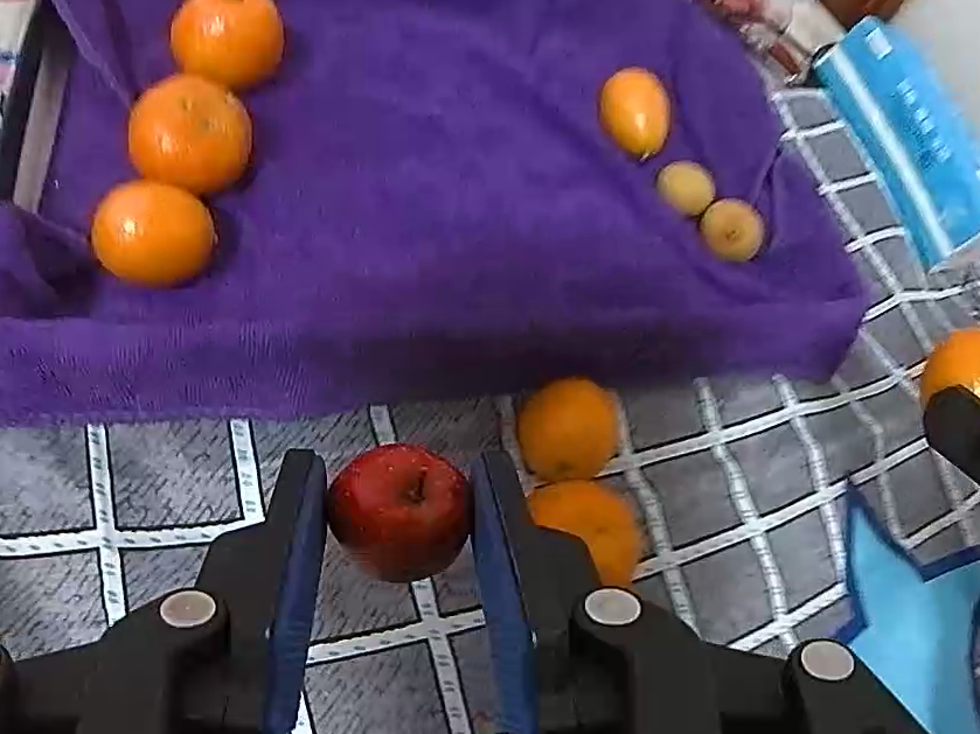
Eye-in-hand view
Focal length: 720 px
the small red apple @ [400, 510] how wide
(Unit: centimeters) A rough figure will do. 2 cm
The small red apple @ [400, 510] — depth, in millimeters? 108 mm
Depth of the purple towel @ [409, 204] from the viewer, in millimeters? 258 mm
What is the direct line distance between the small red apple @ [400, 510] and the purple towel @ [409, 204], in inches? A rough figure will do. 6 in
